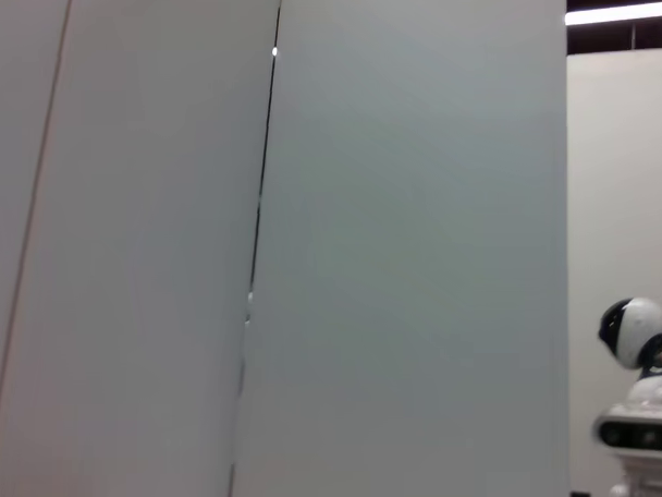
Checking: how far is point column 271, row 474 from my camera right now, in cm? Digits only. 78.9
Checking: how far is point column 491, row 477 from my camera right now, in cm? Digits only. 72.4
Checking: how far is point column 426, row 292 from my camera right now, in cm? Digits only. 79.6
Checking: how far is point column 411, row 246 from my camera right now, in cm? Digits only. 81.6
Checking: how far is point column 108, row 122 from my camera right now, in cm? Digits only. 58.7
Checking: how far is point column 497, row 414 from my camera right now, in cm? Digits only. 73.9
